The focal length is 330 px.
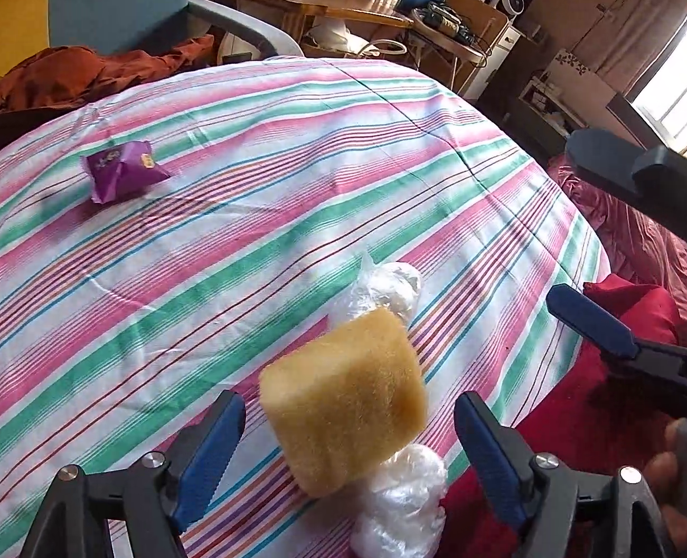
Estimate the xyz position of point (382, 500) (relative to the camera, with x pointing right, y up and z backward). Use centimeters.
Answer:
(1.6, -9.4, -11.4)

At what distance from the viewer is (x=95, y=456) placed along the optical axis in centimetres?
10.8

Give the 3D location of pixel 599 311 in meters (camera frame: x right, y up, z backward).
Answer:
(0.132, -0.014, -0.130)

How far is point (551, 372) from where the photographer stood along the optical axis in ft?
0.730

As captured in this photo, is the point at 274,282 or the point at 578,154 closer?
the point at 578,154

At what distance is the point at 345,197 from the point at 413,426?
7.11 inches

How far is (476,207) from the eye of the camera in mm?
310

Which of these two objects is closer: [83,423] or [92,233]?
[83,423]

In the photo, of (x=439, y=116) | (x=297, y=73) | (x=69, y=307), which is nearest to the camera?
(x=69, y=307)

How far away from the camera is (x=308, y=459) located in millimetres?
110

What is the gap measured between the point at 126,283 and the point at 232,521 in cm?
14.5

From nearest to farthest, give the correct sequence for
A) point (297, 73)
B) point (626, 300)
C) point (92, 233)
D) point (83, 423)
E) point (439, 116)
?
point (83, 423) → point (92, 233) → point (626, 300) → point (297, 73) → point (439, 116)

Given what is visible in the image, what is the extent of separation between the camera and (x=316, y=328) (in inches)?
7.28

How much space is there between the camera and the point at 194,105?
270mm

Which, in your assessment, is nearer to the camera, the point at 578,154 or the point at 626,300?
the point at 578,154

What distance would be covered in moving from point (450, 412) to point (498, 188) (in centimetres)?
29.1

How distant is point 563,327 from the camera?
25.9 cm

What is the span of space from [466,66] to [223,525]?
2.169m

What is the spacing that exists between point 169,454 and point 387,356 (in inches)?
3.48

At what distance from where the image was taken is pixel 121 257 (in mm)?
172

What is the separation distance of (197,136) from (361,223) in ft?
0.543

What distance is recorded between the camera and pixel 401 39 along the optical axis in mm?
1282

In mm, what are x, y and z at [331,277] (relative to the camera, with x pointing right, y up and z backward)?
(-8, 1, -207)
